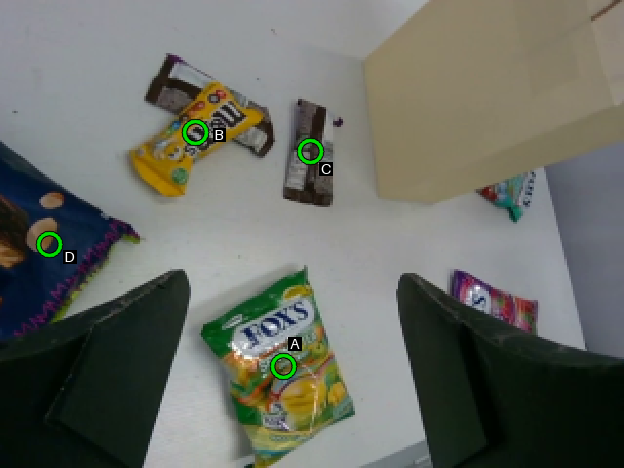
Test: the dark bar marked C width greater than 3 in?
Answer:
No.
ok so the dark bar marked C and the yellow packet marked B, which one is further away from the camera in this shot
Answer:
I'd go with the dark bar.
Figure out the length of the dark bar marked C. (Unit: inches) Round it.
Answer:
Maybe 5 in.
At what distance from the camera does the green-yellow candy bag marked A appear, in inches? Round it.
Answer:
The green-yellow candy bag marked A sits about 14 in away.
